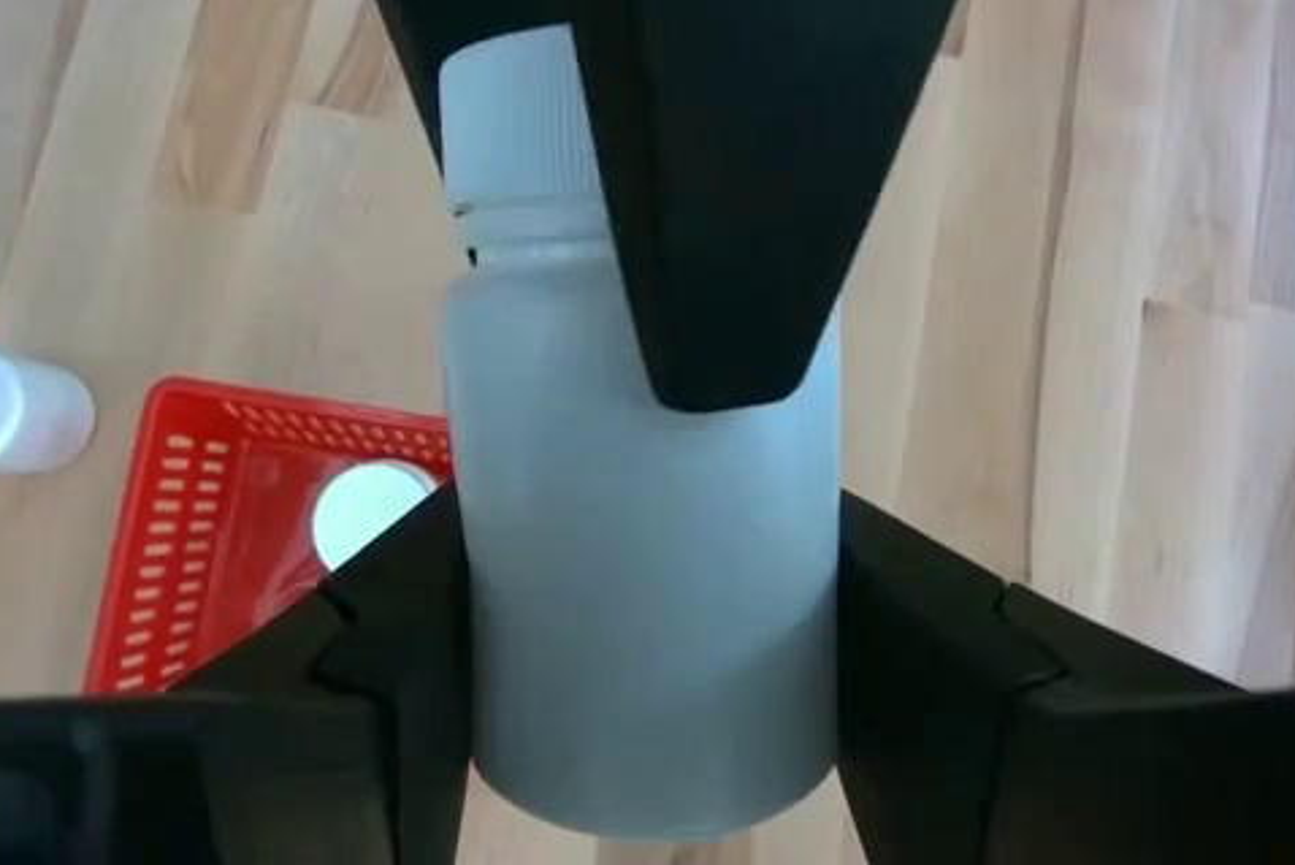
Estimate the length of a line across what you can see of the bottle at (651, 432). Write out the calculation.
Actual size: about 3.7 cm
Endpoints: (454, 435), (839, 431)
Apparent size = sqrt((839 - 454)^2 + (435 - 431)^2) = 385 px
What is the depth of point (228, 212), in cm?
34.1
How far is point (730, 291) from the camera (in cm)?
7.3
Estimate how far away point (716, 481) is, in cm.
7.7
